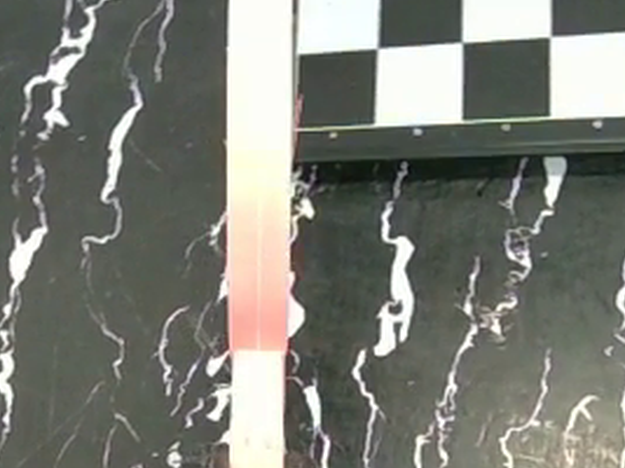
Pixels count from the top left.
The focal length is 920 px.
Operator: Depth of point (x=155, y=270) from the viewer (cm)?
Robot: about 41.8cm
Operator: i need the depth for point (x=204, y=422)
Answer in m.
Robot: about 0.390m
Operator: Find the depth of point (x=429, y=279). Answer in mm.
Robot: about 392mm
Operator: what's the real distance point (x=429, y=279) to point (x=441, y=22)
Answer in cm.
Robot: about 10.9cm
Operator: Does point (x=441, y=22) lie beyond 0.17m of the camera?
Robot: yes
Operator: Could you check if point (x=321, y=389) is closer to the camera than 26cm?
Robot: no
